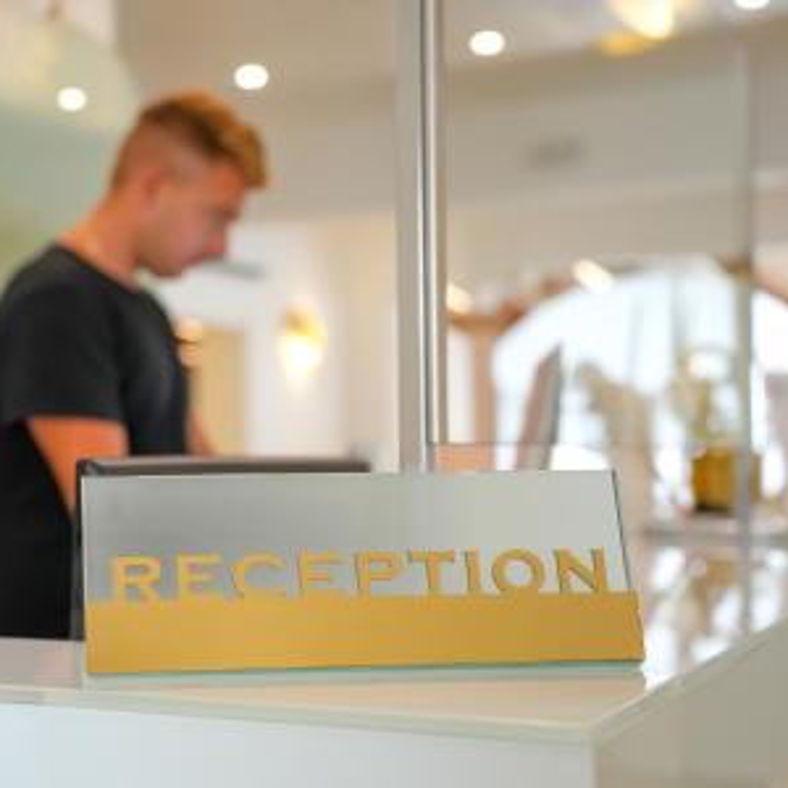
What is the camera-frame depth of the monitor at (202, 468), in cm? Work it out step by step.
Edges: (69, 634), (369, 460)
Actual span parallel to the image plane ≈ 28.5 cm
Span in pixels = √((369 - 69)² + (634 - 460)²) = 347 px
Focal length ≈ 1610 px
Depth = focal length × actual span / span in pixels = 1610 × 28.5 / 347 = 132.2 cm
